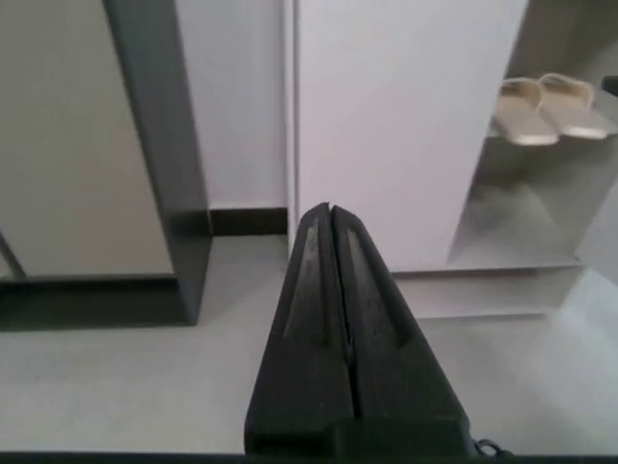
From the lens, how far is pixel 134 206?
58.0 centimetres

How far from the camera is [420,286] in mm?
805

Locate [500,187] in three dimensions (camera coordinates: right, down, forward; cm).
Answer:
(37.5, -8.7, 83.5)

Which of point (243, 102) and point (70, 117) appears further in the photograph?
point (243, 102)

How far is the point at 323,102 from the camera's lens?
511mm

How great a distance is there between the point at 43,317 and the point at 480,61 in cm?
80.3

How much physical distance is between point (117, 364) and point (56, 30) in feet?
1.673

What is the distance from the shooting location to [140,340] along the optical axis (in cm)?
72.9

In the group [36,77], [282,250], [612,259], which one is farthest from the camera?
[282,250]

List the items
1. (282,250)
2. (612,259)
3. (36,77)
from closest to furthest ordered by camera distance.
(36,77), (612,259), (282,250)

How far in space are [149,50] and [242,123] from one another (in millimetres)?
279

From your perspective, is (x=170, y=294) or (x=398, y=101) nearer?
(x=398, y=101)

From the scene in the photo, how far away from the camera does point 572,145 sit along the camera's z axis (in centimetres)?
70.7

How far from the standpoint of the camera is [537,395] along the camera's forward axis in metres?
0.673

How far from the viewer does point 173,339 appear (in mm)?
734

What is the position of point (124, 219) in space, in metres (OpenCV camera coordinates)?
(-0.265, -0.017, 0.591)

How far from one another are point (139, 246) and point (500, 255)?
581mm

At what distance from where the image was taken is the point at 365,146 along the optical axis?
0.551m

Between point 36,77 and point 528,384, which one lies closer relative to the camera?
point 36,77

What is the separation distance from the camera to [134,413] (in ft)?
2.072

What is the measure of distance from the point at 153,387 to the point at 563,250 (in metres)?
0.715

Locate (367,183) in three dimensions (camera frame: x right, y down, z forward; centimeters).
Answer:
(8.1, -6.7, 58.7)

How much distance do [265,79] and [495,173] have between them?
492 mm
